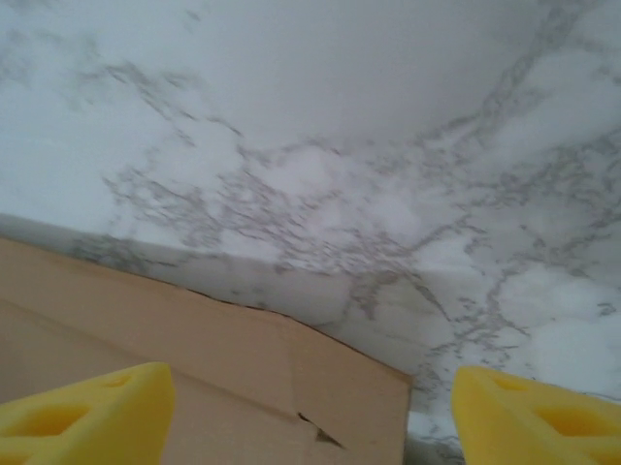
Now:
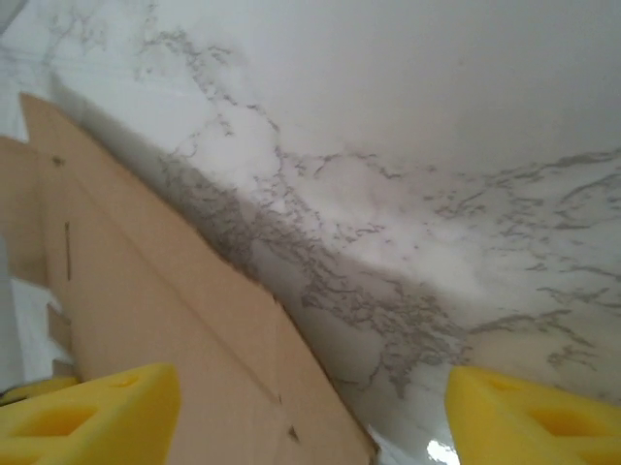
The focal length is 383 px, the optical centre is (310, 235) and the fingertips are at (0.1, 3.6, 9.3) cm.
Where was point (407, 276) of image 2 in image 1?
[362, 222]
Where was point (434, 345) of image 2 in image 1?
[390, 267]
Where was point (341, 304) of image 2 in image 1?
[312, 261]
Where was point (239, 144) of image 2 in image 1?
[201, 152]
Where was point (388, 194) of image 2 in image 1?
[340, 166]
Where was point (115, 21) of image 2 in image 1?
[43, 59]
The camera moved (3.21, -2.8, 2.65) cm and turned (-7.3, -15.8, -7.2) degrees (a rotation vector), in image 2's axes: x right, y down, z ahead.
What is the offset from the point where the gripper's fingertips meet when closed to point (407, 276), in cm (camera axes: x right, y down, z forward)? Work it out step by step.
In image 1: (362, 222)
Lens distortion: small
Corrected for the turn = (362, 222) rotated by (7.3, 15.8, 7.2) degrees = (483, 184)
Disparity in y = 184 - 276 = -92 px
Pixels from centre = 184 - 235 = -51 px
Depth = (focal length * move down - pixels from centre * move ahead) / disparity = (383 * (-2.8) - (-51) * 2.65) / (-92) = (-1072.4 - (-135.15)) / (-92) = -937.25 / (-92) = 10.2 cm
Right of the camera = (x - centre x) * depth / focal length = (407 - 310) * 10.2 / 383 = 2.6 cm
Down from the camera = (y - centre y) * depth / focal length = (276 - 235) * 10.2 / 383 = 1.1 cm
From the fingertips = (right, down, depth) - fingertips = (2.6, 1.1, 10.2) - (0.1, 3.6, 9.3) = (2.5, -2.5, 0.9) cm
Is that point where the fingertips would close? no
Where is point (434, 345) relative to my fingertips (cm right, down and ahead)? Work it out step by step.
In image 1: (390, 267)
Lens distortion: small
Corrected for the turn = (390, 267) rotated by (7.3, 15.8, 7.2) degrees = (507, 237)
Disparity in y = 237 - 345 = -108 px
Pixels from centre = 237 - 235 = 2 px
Depth = (focal length * move down - pixels from centre * move ahead) / disparity = (383 * (-2.8) - 2 * 2.65) / (-108) = (-1072.4 - 5.3) / (-108) = -1077.7 / (-108) = 10.0 cm
Right of the camera = (x - centre x) * depth / focal length = (434 - 310) * 10.0 / 383 = 3.2 cm
Down from the camera = (y - centre y) * depth / focal length = (345 - 235) * 10.0 / 383 = 2.9 cm
From the fingertips = (right, down, depth) - fingertips = (3.2, 2.9, 10.0) - (0.1, 3.6, 9.3) = (3.1, -0.7, 0.7) cm
Is that point where the fingertips would close? maybe
